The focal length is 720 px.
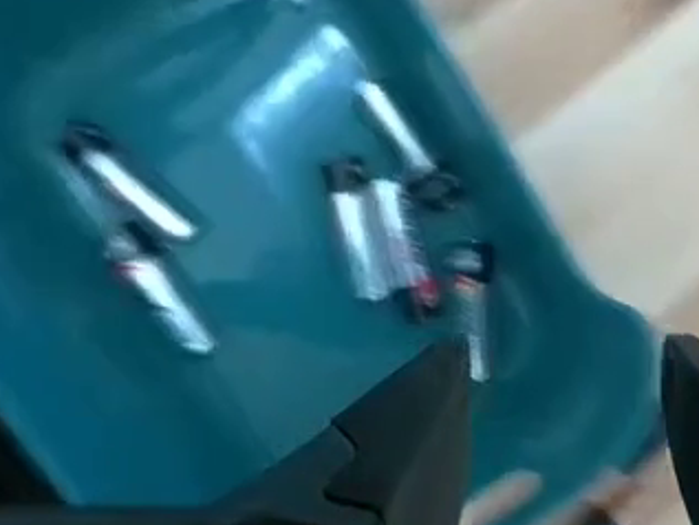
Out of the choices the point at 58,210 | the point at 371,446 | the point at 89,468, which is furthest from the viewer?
the point at 58,210

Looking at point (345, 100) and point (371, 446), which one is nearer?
point (371, 446)

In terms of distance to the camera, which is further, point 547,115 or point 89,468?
point 547,115

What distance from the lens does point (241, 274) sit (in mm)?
265

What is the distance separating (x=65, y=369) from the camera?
22.5 centimetres

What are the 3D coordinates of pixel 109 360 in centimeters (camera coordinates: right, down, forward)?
(-7.4, 3.1, 24.7)

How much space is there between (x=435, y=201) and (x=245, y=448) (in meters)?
0.110

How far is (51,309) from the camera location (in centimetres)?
23.5

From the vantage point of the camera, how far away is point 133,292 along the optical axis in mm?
262

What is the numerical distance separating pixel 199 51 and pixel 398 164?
0.078 meters

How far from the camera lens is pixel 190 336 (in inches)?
10.29

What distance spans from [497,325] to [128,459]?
128 millimetres

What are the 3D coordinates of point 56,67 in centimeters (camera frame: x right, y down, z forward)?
(-9.5, -6.5, 25.9)

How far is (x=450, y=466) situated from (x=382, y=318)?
0.176m

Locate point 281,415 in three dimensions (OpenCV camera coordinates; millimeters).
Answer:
(-23, 55, 268)

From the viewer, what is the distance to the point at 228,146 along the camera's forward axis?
262 mm

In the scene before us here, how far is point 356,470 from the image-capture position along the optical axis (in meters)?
0.067

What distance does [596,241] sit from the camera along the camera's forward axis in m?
0.263

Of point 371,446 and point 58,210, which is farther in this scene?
point 58,210

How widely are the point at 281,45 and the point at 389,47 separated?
3.9 cm

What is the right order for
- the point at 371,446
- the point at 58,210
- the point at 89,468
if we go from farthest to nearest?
1. the point at 58,210
2. the point at 89,468
3. the point at 371,446

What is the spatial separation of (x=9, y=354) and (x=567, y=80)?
0.652 ft

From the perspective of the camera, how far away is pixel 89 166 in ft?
0.851
